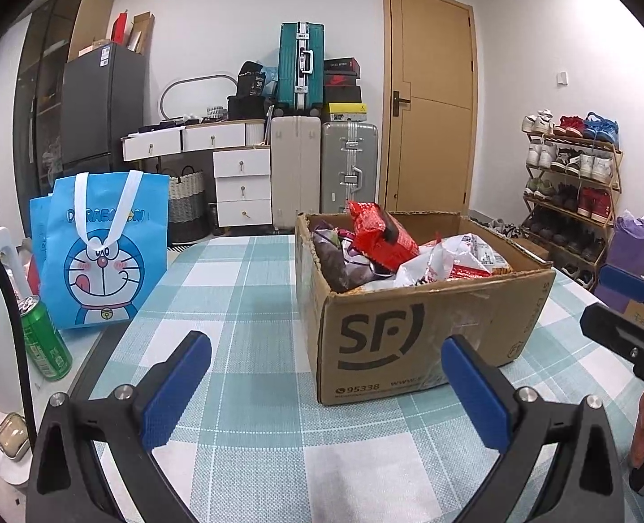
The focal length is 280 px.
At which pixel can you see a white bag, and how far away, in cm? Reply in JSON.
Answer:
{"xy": [459, 261], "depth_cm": 20.1}

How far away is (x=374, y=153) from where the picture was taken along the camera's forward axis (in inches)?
65.94

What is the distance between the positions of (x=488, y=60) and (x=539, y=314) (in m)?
3.127

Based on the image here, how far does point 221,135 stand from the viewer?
1537mm

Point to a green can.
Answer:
[45,339]

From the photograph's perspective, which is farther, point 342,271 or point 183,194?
point 183,194

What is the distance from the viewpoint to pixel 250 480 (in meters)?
0.140

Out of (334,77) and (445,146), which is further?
(445,146)

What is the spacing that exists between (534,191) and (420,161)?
116.6 centimetres

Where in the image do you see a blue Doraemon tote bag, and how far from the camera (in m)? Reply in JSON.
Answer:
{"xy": [101, 252], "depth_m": 0.351}

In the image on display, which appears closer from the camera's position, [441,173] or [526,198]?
[526,198]

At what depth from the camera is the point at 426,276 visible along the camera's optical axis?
0.568 feet

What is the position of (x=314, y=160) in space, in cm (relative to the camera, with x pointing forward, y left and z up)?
(166.8, 4.7, 63.9)

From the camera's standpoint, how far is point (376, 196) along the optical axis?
2416mm

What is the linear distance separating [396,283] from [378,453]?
0.128 metres

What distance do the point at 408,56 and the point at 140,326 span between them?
9.032ft

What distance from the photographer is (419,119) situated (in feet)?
7.184

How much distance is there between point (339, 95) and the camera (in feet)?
5.397

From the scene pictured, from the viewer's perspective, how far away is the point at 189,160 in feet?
6.628

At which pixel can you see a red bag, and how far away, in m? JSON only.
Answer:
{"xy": [381, 238], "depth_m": 0.196}

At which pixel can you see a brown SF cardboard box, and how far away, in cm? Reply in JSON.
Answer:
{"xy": [423, 328], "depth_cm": 17.4}

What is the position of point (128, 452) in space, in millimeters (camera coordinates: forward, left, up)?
(41, 46, -45)
